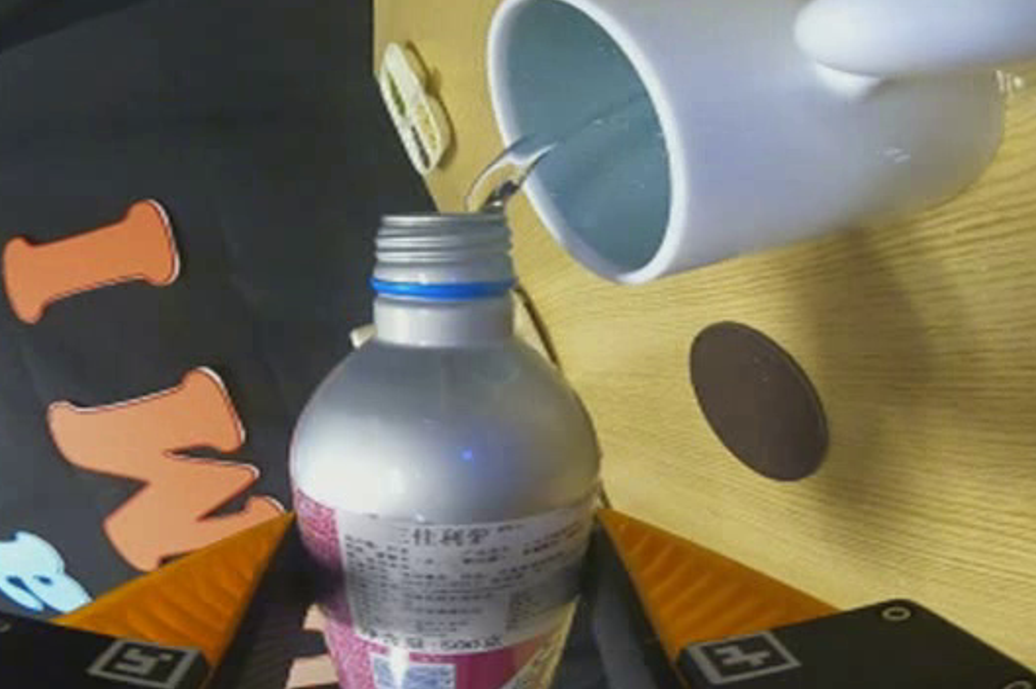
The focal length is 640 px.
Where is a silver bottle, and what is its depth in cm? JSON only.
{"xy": [437, 449], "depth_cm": 10.6}
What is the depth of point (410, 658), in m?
0.112
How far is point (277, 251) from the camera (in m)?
1.005
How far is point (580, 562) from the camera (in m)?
0.124
